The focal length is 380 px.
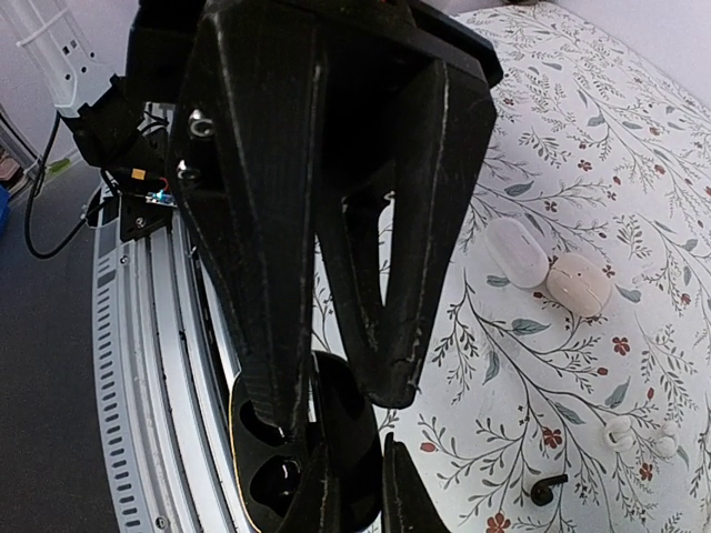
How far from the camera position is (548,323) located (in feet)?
0.890

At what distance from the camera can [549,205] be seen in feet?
1.068

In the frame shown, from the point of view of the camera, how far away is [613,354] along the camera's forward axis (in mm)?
247

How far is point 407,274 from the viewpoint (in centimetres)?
8.2

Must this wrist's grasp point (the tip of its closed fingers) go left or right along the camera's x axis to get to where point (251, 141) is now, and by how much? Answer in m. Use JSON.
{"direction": "left", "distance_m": 0.019}

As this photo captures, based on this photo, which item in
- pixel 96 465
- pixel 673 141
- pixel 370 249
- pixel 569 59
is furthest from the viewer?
pixel 569 59

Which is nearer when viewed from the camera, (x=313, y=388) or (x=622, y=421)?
(x=313, y=388)

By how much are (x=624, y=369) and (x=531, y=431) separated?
0.308 feet

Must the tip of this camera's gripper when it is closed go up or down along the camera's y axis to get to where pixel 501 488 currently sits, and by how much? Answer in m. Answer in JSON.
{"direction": "down", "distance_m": 0.102}

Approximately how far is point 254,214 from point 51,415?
41.4cm

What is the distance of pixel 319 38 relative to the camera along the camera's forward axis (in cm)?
6.3

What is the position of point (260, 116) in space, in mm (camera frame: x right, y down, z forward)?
(-16, -25, 59)

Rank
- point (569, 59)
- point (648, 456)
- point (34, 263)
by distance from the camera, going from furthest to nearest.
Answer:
point (569, 59)
point (34, 263)
point (648, 456)

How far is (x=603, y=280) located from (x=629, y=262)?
5.8 cm

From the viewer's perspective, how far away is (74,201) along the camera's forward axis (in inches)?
17.69

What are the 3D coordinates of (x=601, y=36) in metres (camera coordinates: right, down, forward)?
(0.430, -0.400, 0.485)

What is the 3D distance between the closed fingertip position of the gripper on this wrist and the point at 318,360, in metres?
0.030

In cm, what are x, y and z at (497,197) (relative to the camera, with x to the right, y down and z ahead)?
(13.3, -6.4, 34.0)

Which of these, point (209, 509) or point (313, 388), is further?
point (209, 509)

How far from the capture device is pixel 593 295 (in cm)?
25.3

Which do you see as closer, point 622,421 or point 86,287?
point 622,421

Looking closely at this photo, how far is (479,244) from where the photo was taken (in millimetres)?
317

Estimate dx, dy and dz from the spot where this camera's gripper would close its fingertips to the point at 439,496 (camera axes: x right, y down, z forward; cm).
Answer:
(5.5, 10.7, 12.8)

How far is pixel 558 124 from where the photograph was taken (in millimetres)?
380

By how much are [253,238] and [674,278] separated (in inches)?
14.68

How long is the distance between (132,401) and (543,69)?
63.2 centimetres

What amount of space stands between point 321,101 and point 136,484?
0.335m
